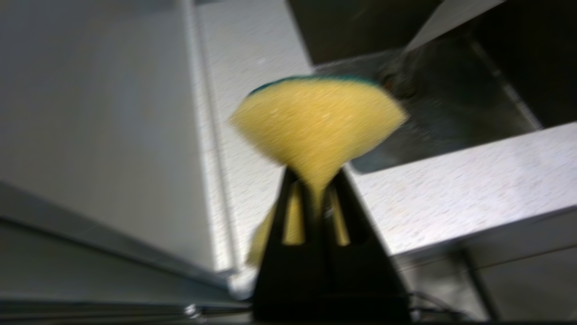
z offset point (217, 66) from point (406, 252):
15.5 centimetres
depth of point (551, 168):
35.7 centimetres
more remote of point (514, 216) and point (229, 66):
point (229, 66)
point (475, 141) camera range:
63.4 centimetres
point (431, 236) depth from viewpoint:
32.3 centimetres
